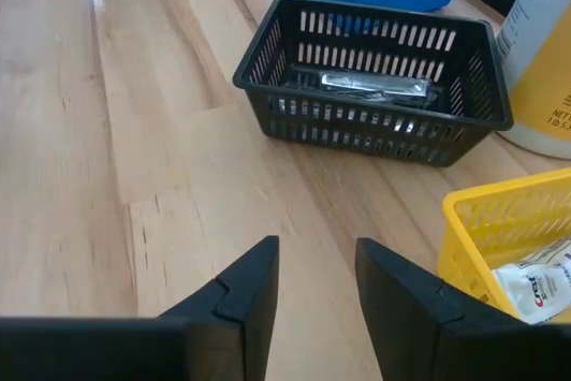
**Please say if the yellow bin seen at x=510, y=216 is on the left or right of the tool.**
right

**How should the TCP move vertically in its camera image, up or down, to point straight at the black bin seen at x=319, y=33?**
up

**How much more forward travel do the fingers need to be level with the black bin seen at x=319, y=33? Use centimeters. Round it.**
about 20 centimetres

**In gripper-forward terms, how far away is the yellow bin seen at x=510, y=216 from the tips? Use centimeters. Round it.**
about 6 centimetres

